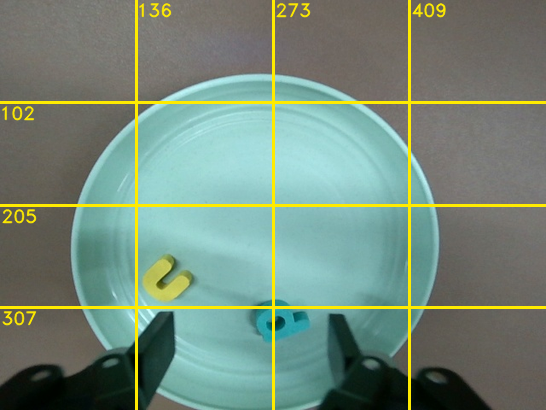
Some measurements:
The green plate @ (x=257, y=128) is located 0.10 metres from the end effector's fingertips.
